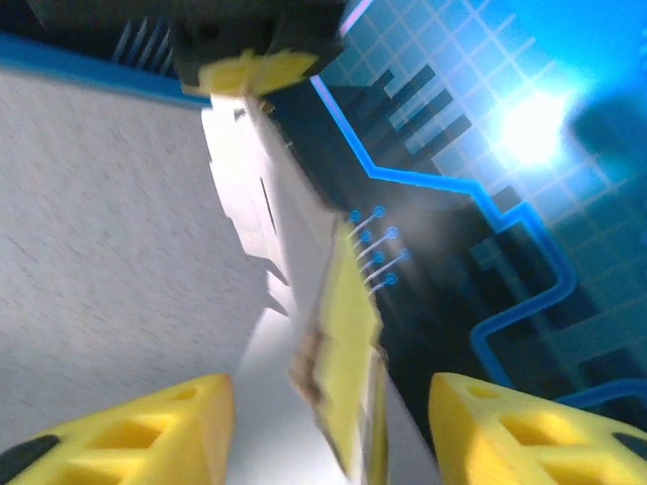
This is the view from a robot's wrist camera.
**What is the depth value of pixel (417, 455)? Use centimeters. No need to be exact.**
Roughly 55 cm.

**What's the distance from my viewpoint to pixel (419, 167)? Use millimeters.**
Maybe 543 mm.

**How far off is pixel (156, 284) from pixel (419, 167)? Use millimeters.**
That's roughly 364 mm.

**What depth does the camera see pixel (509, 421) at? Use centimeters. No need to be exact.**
Close to 7 cm.

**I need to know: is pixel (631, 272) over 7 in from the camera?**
Yes

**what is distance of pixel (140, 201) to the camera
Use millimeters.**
Maybe 463 mm.

